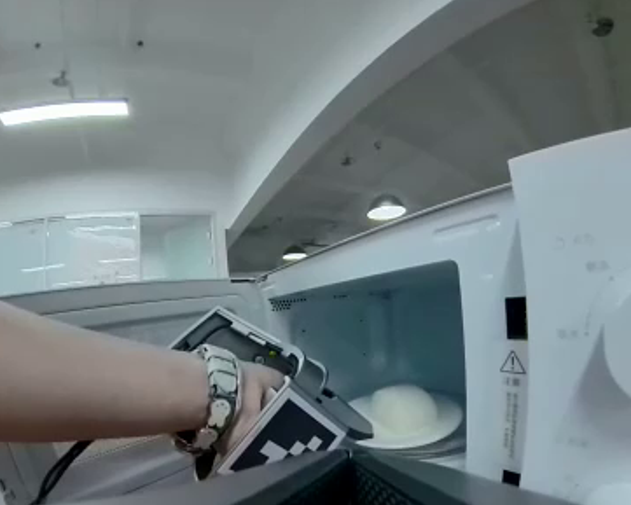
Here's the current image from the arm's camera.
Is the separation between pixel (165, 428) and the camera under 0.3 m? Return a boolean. true
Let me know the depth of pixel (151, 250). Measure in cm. approx. 316.7 cm
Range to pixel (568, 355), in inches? approx. 2.5 in
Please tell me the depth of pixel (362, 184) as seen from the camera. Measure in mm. approx. 4551 mm
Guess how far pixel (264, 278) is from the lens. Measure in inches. approx. 14.4 in
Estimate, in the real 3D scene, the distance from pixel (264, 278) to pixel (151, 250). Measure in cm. approx. 343.3 cm
